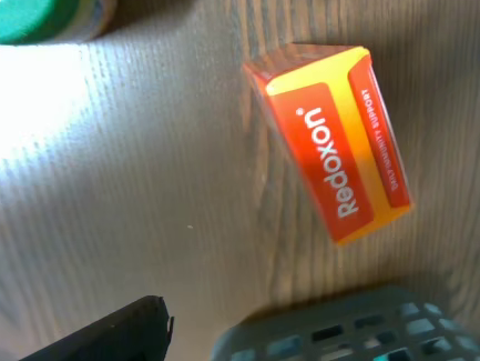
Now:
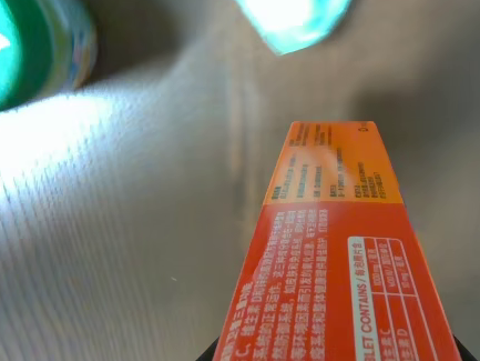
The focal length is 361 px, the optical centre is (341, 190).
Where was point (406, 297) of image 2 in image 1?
moved
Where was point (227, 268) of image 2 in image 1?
[241, 218]
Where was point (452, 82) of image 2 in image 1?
[457, 35]
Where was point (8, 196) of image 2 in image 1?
[35, 142]
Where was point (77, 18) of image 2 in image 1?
out of view
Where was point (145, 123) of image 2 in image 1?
[162, 72]
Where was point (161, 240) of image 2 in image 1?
[178, 189]
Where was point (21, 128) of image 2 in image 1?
[46, 74]
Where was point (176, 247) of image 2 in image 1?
[192, 196]
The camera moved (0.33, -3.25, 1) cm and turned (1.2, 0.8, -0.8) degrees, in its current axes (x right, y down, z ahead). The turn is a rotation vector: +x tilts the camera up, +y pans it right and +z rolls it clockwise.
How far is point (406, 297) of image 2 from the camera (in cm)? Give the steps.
In image 1: it moved, so can't triangulate
Depth ~ 7.1 cm
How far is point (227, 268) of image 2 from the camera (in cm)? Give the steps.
In image 1: (241, 218)
Lens distortion: small
Corrected for the turn = (241, 218) rotated by (-1.2, -0.8, 0.8) degrees = (235, 224)
Parallax in y = 224 - 268 = -44 px
Pixels from centre = 224 - 190 = 34 px
Depth = (focal length * move down - pixels from centre * move ahead) / parallax = (361 * (-3.25) - 34 * 1) / (-44) = (-1173.25 - 34) / (-44) = -1207.25 / (-44) = 27.4 cm
